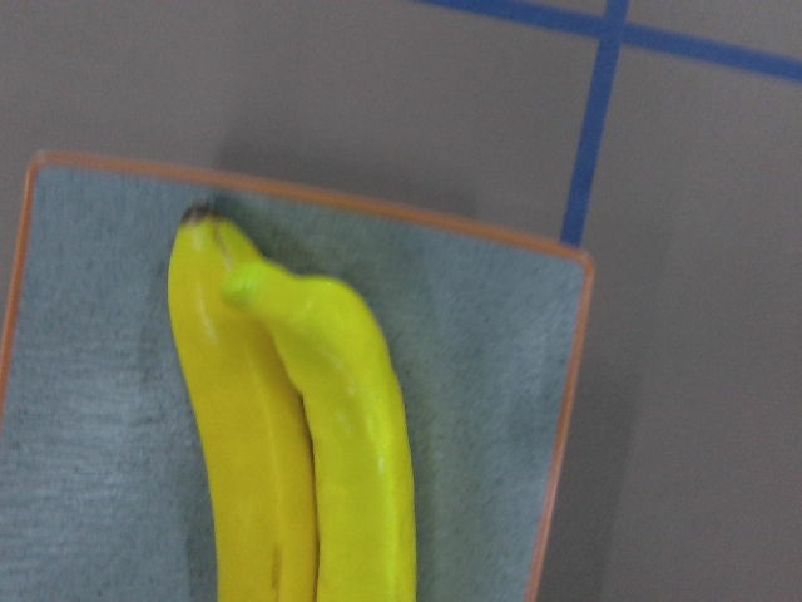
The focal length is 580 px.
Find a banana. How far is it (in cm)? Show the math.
Position in the image: (246, 401)
Edge pixels: (195, 413), (298, 396)
Size in pixels = √((298 - 195)² + (413 - 396)²) = 104 px
Physical size ≈ 3.7 cm
Depth = focal length × physical size / size in pixels = 580 × 3.7 / 104 = 20.6 cm
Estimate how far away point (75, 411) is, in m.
0.224
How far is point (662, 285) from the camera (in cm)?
27.0
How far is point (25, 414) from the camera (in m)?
0.224
